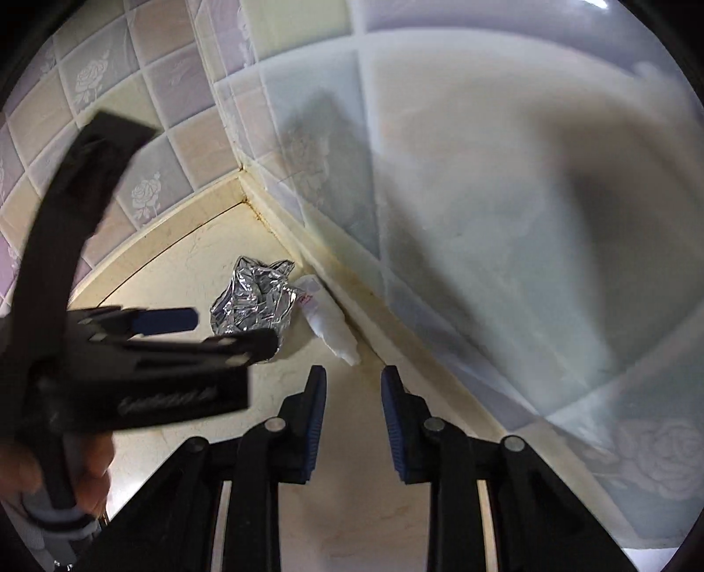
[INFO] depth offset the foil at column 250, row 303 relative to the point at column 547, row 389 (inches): 4.3
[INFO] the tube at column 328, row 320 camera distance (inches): 7.3
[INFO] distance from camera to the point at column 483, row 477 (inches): 2.4
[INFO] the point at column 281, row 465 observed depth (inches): 2.4
